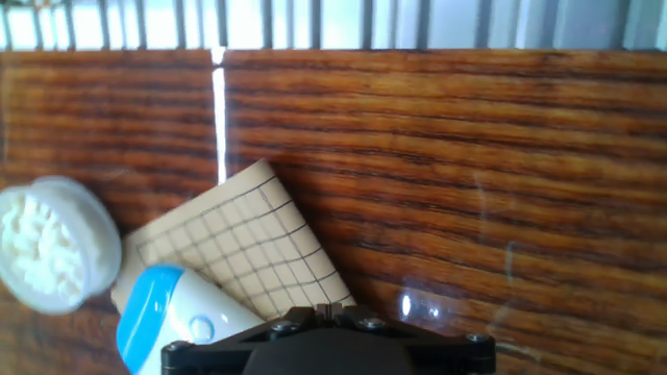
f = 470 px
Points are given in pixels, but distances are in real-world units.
<question>I want to know how far pixel (477, 252) is from pixel (648, 355). Roughly is fine. Reply in plain English.</question>
<answer>About 136 millimetres, straight-line.</answer>
<question>For this image, determine the depth of pixel (648, 355). Roughly is fine. Reply in plain English.</question>
<answer>Its depth is about 332 millimetres.</answer>
<question>How far is pixel (292, 245) away from pixel (260, 196)? Roughly is fine. Reply in plain English.</question>
<answer>My estimate is 46 millimetres.</answer>
<question>Estimate the camera's range to pixel (260, 196). Roughly is fine. Reply in plain English.</question>
<answer>I'd estimate 363 millimetres.</answer>
<question>Length of the straight line joining pixel (641, 116) and pixel (307, 122)? Roughly is fine. Reply in plain English.</question>
<answer>224 millimetres</answer>
